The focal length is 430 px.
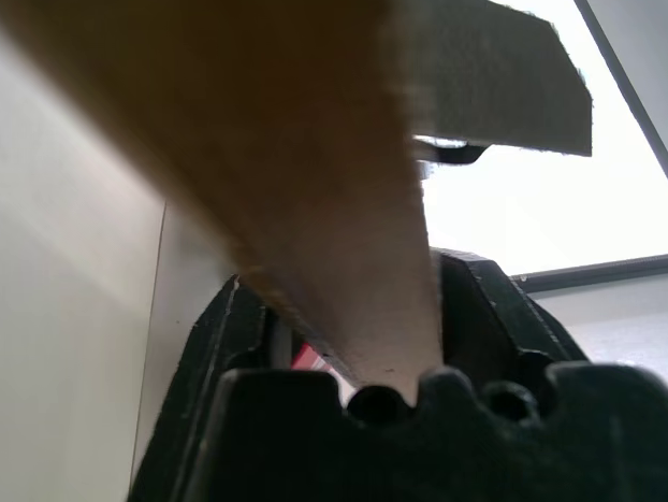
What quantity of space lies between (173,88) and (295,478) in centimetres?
4.6

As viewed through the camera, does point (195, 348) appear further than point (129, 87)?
Yes

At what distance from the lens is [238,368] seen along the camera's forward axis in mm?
67

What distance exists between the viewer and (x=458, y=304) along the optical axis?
79 mm

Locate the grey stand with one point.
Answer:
(495, 87)

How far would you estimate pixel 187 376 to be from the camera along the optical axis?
2.66 inches

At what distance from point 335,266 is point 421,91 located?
0.035m

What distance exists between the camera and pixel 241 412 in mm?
60

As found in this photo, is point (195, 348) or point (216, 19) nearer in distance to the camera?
point (216, 19)

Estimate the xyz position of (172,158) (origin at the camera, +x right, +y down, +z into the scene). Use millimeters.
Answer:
(-19, -11, 49)

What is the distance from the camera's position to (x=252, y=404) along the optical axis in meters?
0.061

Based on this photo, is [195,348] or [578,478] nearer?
[578,478]

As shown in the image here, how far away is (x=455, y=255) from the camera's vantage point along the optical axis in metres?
0.085

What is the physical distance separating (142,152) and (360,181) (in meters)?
0.027

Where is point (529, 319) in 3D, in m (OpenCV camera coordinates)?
(0.033, 0.011, 0.071)

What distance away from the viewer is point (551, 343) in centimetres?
6.7

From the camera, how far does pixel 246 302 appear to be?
2.90 inches

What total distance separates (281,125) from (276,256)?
0.024 m
